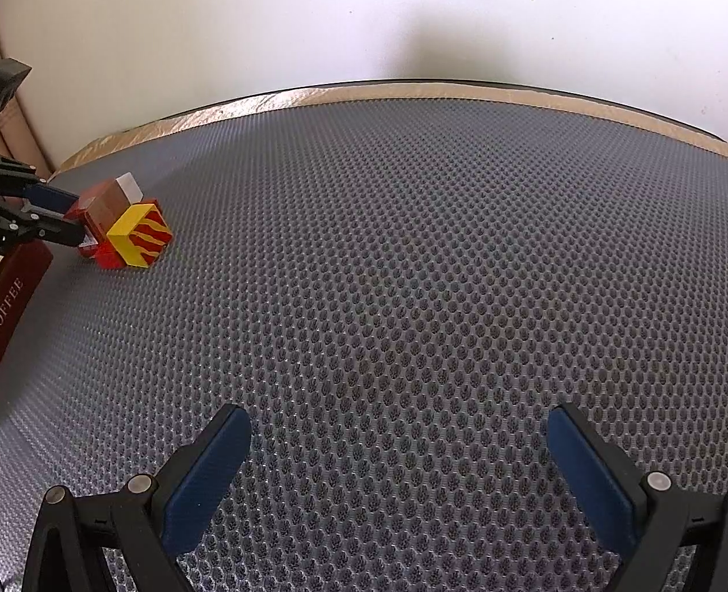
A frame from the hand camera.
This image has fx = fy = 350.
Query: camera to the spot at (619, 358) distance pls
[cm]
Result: 12.3 cm.
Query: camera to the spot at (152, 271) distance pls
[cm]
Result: 22.1 cm.
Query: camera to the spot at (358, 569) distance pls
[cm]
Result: 9.6 cm.
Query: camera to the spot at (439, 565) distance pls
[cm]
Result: 9.1 cm.
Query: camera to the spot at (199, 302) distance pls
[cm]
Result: 19.3 cm.
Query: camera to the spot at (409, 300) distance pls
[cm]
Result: 16.4 cm.
